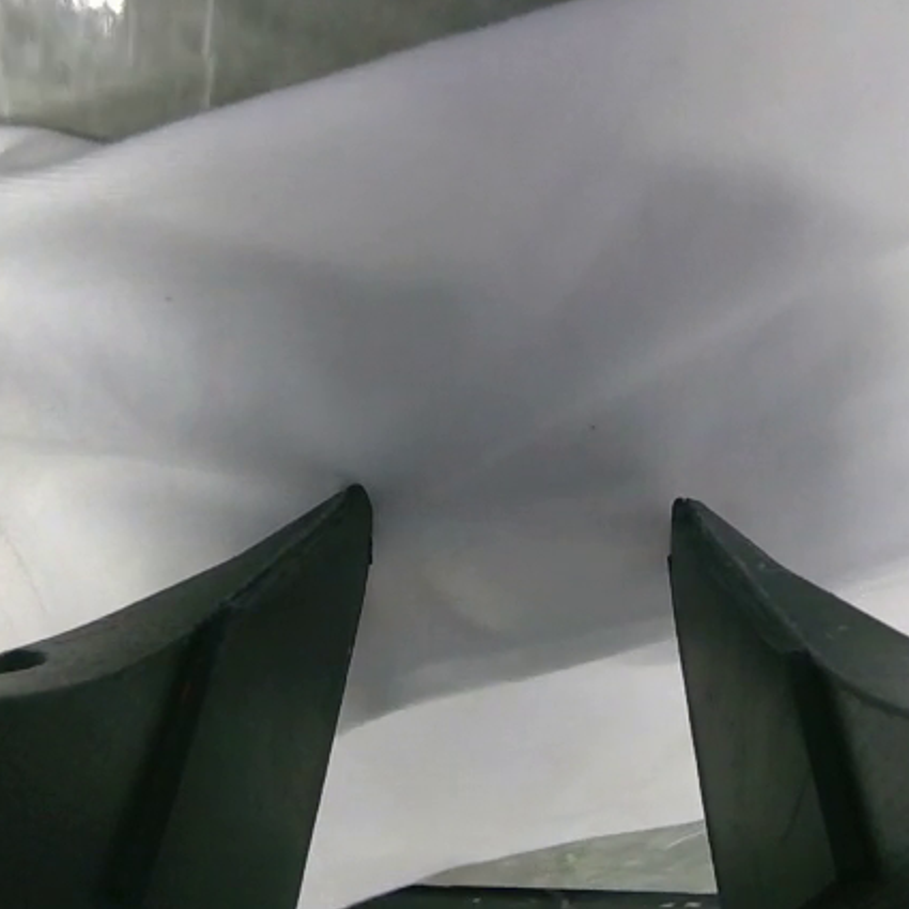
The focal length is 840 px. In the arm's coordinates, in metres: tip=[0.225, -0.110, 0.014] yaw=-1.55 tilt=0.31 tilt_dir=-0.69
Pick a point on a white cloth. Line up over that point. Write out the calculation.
White cloth: pixel (830, 232)
Spot straight below the gripper: (509, 486)
Offset right in the picture ~ 0.052 m
Offset up in the picture ~ 0.048 m
Picture right, in the arm's axes = (cos(yaw), sin(yaw)) = (cos(-1.55), sin(-1.55)) = (0.021, -1.000)
Picture up, in the arm's axes = (-sin(yaw), cos(yaw)) = (1.000, 0.021)
Move = offset right * picture right + offset up * picture up = 0.052 * (0.021, -1.000) + 0.048 * (1.000, 0.021) = (0.049, -0.051) m
Goal = tip + move = (0.225, -0.110) + (0.049, -0.051) = (0.274, -0.161) m
Length of the move = sqrt(0.049**2 + (-0.051)**2) = 0.071 m
Lined up to begin with (within 0.02 m)? 0.071 >= 0.02, so no
